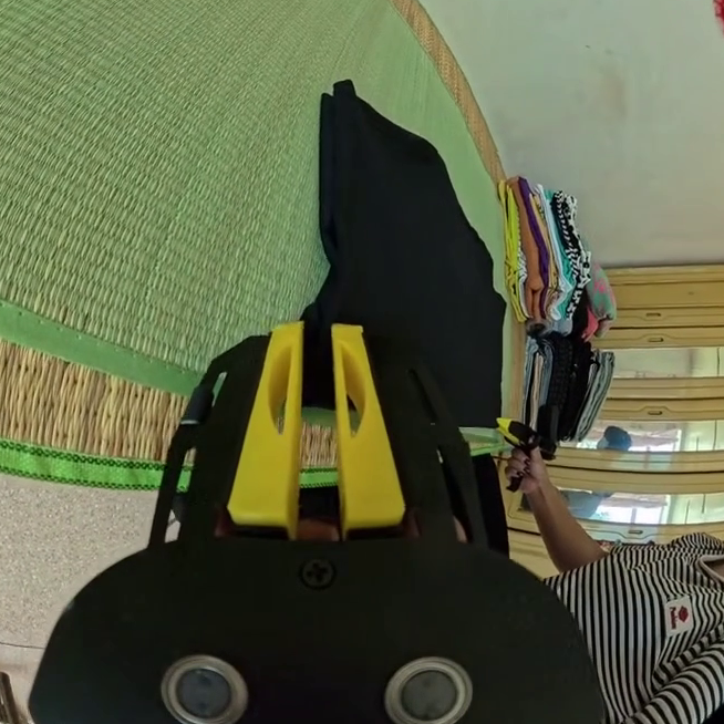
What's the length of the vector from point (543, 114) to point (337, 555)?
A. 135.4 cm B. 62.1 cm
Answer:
A
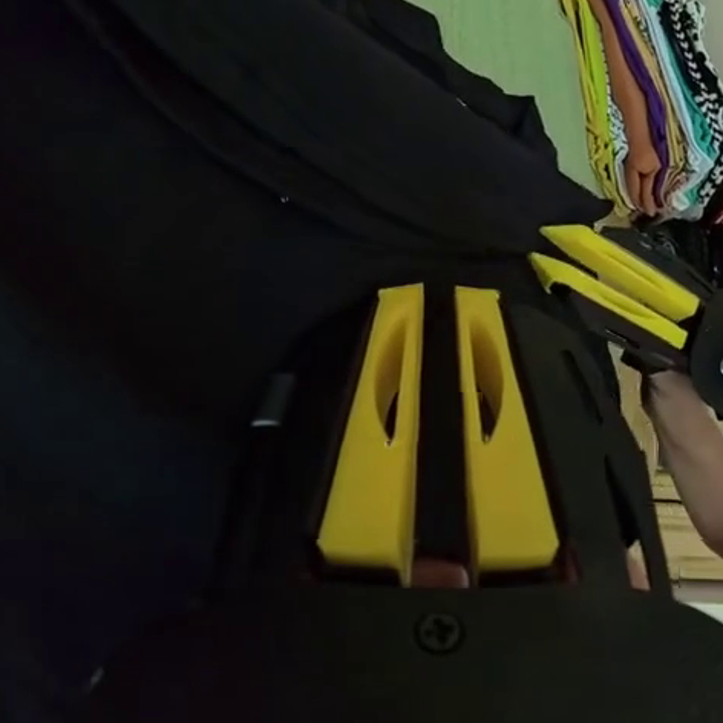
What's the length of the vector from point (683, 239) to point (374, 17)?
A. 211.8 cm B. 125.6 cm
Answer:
B
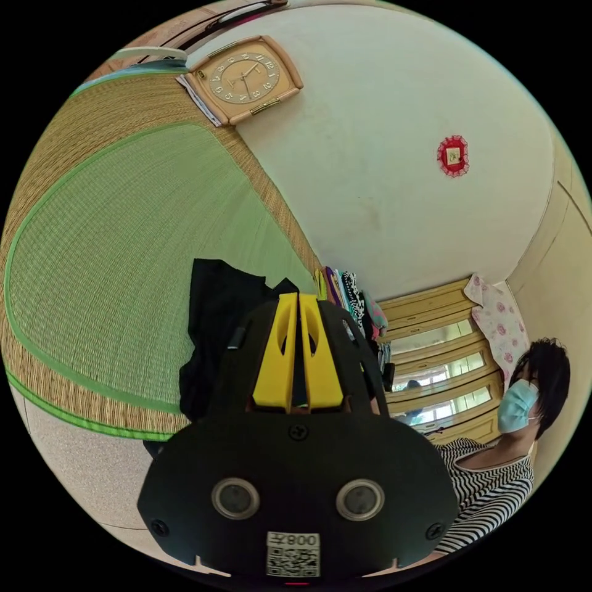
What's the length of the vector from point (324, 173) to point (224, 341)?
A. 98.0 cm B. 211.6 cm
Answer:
A
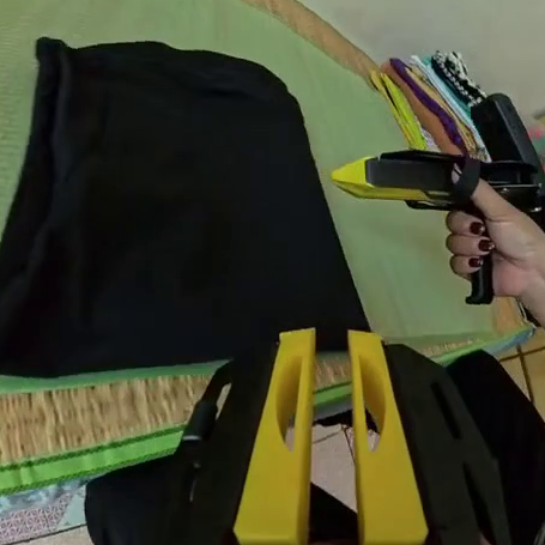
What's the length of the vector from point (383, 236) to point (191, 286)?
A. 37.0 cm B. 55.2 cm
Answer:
A
